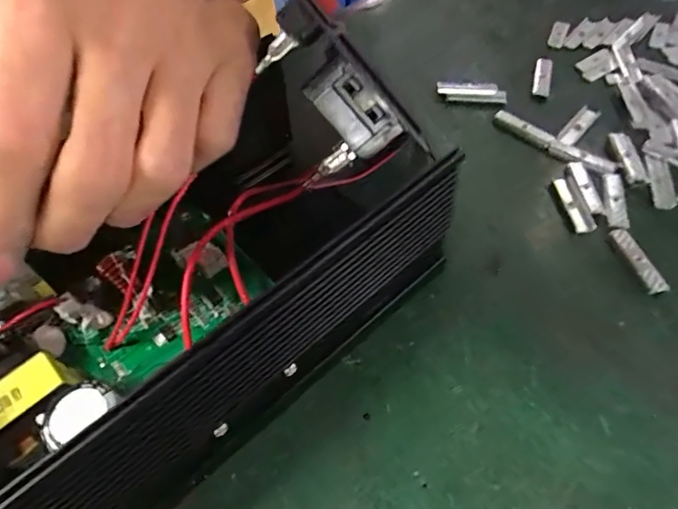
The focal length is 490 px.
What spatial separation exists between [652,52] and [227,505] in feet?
0.941

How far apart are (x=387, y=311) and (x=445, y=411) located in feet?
0.128

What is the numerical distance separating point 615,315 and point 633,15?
0.177 meters

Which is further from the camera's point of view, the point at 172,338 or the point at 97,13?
the point at 172,338

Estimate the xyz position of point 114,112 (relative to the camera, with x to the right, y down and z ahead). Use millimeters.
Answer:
(-62, -39, 136)

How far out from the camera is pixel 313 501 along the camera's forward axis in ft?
0.501

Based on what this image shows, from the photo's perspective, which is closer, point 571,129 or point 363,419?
point 363,419

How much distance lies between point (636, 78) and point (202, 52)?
210mm

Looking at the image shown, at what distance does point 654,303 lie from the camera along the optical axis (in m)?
0.184

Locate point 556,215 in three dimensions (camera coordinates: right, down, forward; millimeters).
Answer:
(93, -17, 211)

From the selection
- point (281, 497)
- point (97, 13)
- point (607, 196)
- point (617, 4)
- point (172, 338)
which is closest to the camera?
point (97, 13)

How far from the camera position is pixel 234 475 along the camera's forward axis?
6.28 inches

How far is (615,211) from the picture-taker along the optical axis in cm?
20.5

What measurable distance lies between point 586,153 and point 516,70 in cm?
8.5

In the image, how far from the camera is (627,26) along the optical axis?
0.267 metres

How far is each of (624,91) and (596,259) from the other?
0.327ft

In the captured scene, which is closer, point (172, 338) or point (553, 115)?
point (172, 338)

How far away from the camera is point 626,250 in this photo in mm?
193

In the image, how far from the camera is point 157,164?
14.1 cm

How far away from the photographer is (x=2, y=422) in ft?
0.432

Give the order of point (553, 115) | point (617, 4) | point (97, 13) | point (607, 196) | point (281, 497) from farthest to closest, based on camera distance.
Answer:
point (617, 4), point (553, 115), point (607, 196), point (281, 497), point (97, 13)

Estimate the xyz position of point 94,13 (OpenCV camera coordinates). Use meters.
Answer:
(-0.065, -0.064, 0.132)

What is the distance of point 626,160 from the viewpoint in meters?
0.217
